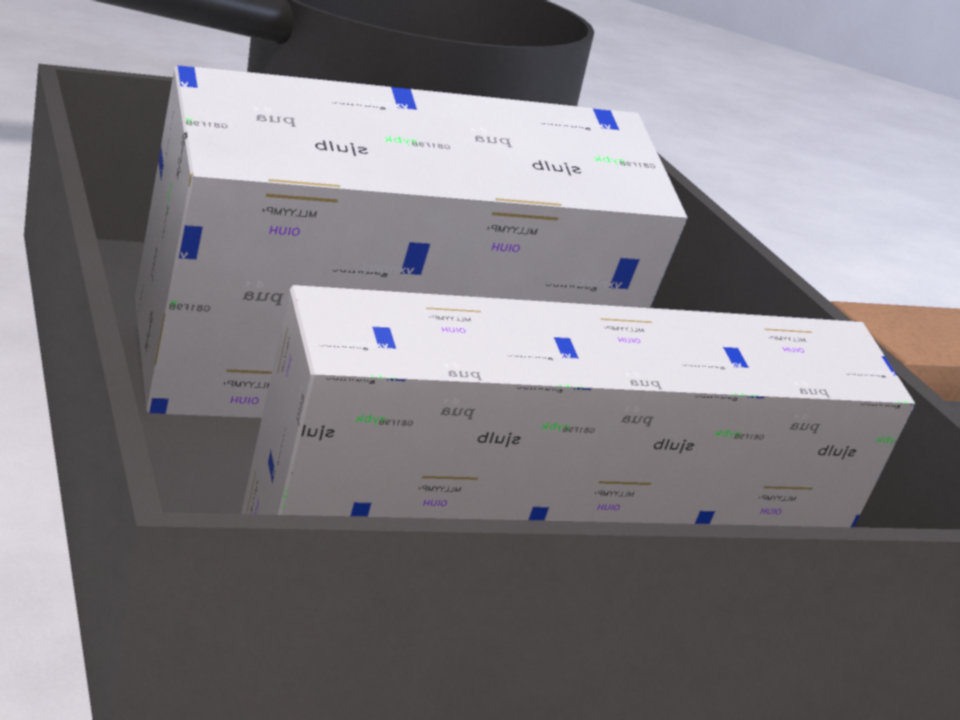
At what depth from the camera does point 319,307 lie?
1.526ft

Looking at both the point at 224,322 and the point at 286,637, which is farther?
the point at 224,322

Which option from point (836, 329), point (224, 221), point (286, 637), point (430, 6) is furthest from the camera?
point (430, 6)

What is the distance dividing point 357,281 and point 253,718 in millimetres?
200

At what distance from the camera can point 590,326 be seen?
489 mm

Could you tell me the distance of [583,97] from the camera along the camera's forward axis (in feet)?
3.793

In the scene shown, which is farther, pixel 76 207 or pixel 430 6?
pixel 430 6

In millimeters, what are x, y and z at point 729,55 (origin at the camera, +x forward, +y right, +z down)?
(1370, 194, -237)

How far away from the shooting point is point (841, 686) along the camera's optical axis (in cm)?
46.8

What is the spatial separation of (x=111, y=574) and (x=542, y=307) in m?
0.142

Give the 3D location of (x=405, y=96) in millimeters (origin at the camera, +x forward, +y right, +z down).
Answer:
(607, -26, -91)

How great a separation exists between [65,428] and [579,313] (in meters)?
0.168

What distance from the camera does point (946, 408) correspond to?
54.5 cm

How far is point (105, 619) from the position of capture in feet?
1.416

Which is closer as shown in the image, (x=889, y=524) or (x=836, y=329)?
(x=836, y=329)

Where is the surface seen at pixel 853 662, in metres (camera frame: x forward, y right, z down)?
(0.465, 0.099, 0.080)

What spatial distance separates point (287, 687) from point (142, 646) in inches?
1.47

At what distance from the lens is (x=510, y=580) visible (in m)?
0.423

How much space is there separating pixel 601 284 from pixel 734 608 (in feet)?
0.612

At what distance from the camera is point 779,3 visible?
143.5cm

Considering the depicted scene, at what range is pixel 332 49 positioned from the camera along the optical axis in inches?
31.98

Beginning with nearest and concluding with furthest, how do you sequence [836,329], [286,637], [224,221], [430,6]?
[286,637] → [836,329] → [224,221] → [430,6]

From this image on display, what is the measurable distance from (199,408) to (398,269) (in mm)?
88
